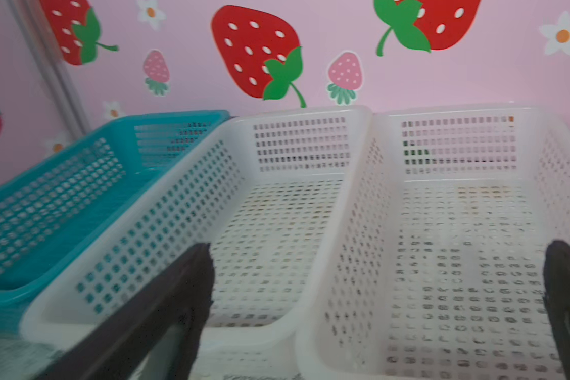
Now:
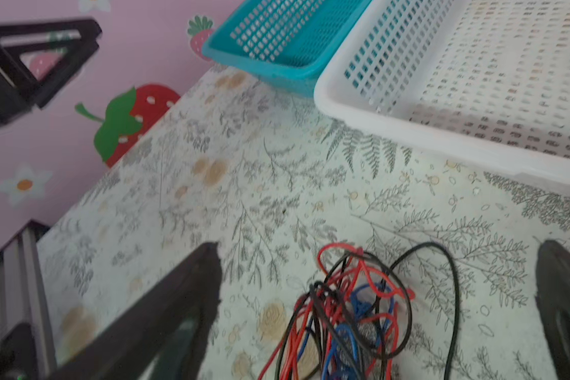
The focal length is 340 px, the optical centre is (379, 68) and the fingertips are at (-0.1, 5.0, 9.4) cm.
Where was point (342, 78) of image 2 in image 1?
[71, 293]
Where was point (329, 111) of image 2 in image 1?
[37, 337]
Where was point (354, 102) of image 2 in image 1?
[76, 319]
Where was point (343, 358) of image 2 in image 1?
out of view
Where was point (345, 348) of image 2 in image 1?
out of view
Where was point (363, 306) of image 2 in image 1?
out of view
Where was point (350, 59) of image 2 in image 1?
[88, 270]
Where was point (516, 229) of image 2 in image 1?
out of view
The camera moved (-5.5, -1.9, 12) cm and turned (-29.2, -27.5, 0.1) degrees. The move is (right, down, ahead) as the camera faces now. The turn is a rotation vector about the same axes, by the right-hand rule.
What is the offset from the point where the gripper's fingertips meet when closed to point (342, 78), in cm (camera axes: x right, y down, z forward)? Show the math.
Match in image 1: (71, 293)
Lens distortion: small, but non-square pixels can throw off triangulation
Depth by eye ≈ 34.3 cm
Right of the camera = (x − centre x) × depth ÷ focal length = (342 − 379) × 34.3 ÷ 340 = -3.7 cm
Down from the camera = (y − centre y) × depth ÷ focal length = (78 − 68) × 34.3 ÷ 340 = 1.0 cm
From the fingertips = (right, down, depth) − fingertips = (-3.7, 1.0, 34.3) − (-0.1, 5.0, 9.4) = (-3.6, -4.0, 24.9) cm
Between the fingers? no
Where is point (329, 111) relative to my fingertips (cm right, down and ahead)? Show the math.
Match in image 1: (37, 337)
Lens distortion: small, but non-square pixels can throw off triangulation
Depth by eye ≈ 30.0 cm
Right of the camera ≈ -4.4 cm
Down from the camera ≈ 3.6 cm
From the fingertips = (right, down, depth) − fingertips = (-4.4, 3.6, 30.0) − (-0.1, 5.0, 9.4) = (-4.3, -1.4, 20.6) cm
Between the fingers? no
